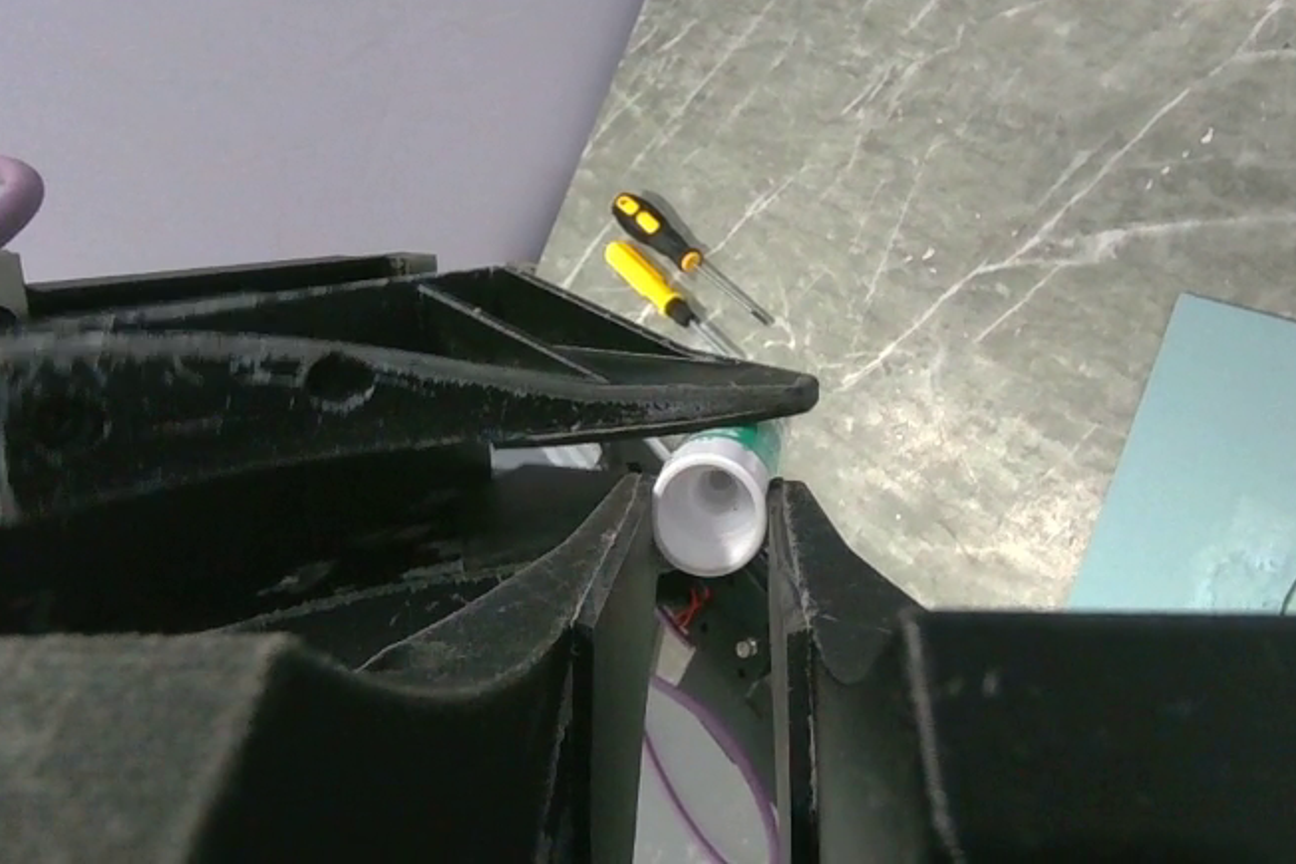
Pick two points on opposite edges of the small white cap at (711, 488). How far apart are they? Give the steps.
Real span ≈ 2.4 cm
Endpoints: (705, 577), (715, 438)
Span in pixels = sqrt((715 - 705)^2 + (577 - 438)^2) = 139 px
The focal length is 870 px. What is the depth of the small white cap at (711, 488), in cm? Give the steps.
Distance = focal length * real span / span in pixels = 870 * 2.4 / 139 = 15.0 cm
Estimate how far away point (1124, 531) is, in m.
0.401
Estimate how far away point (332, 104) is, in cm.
55.9
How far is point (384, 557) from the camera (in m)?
0.150
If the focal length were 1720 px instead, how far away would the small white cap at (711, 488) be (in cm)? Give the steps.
Distance = focal length * real span / span in pixels = 1720 * 2.4 / 139 = 29.7 cm
